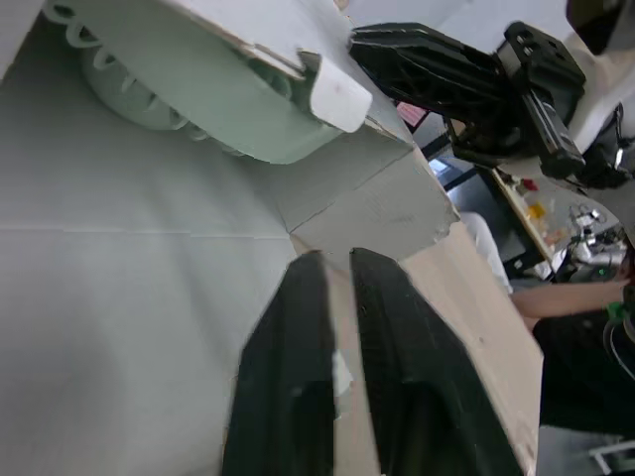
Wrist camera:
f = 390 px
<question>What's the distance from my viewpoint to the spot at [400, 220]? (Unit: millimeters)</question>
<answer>I'd estimate 212 mm.</answer>
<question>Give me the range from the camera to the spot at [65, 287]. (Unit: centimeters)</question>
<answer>The depth is 10.5 cm.</answer>
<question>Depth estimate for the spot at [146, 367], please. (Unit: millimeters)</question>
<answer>That's 111 mm.</answer>
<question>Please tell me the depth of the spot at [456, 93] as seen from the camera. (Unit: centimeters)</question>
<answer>Its depth is about 17.6 cm.</answer>
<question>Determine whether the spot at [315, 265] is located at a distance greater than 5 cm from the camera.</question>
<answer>yes</answer>
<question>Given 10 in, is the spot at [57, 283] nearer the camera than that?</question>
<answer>yes</answer>
